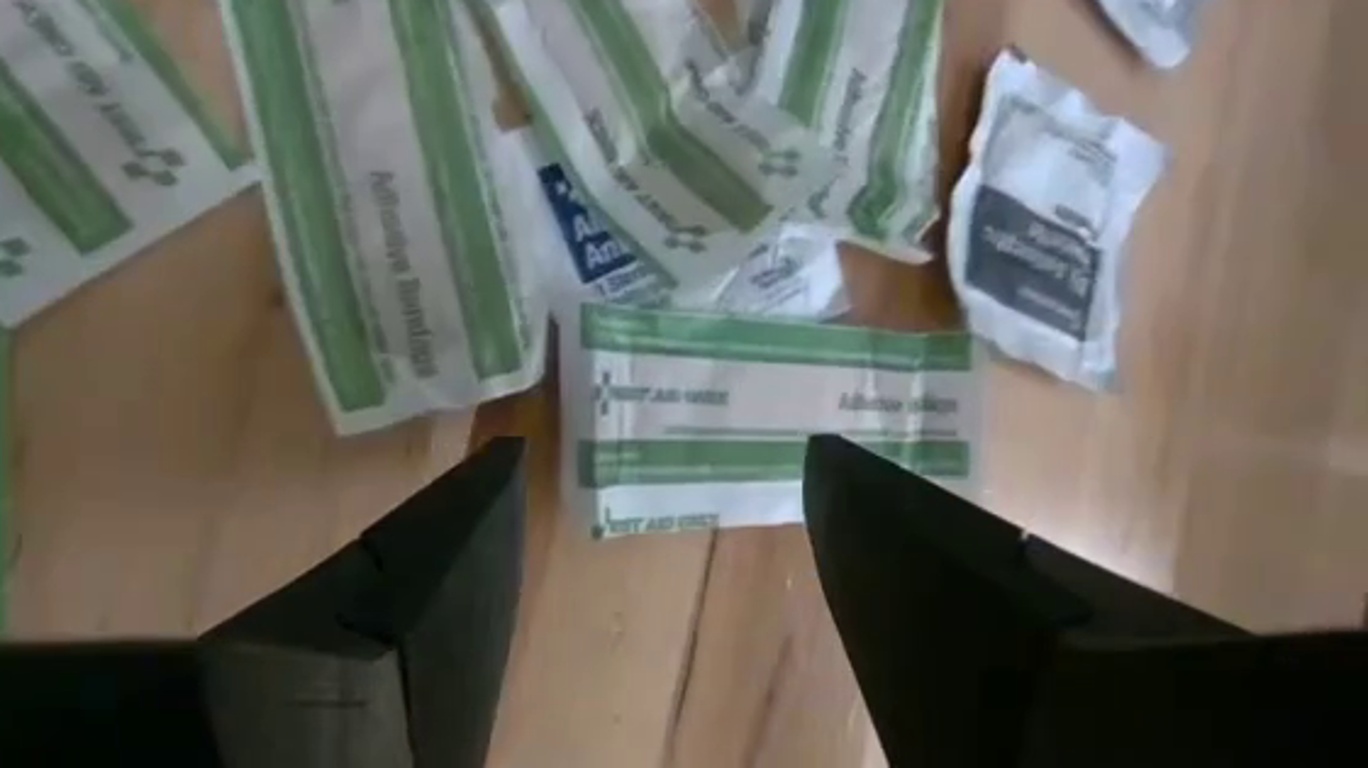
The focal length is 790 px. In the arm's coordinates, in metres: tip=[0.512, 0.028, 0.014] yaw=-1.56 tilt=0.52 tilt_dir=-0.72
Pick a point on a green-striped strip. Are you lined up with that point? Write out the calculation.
Green-striped strip: pixel (776, 408)
Where the gripper would land: (633, 446)
Error right in the picture ≈ 0.027 m
Error up in the picture ≈ 0.005 m
Picture right, in the arm's axes = (cos(yaw), sin(yaw)) = (cos(-1.56), sin(-1.56)) = (0.011, -1.000)
Picture up, in the arm's axes = (-sin(yaw), cos(yaw)) = (1.000, 0.011)
Move = error right × picture right + error up × picture up = 0.027 × (0.011, -1.000) + 0.005 × (1.000, 0.011) = (0.005, -0.027) m
Target = tip + move = (0.512, 0.028) + (0.005, -0.027) = (0.517, 0.001) m
Length of the move = √(0.005² + (-0.027)²) = 0.027 m
Lined up (within 0.02 m)? 0.027 ≥ 0.02, so no
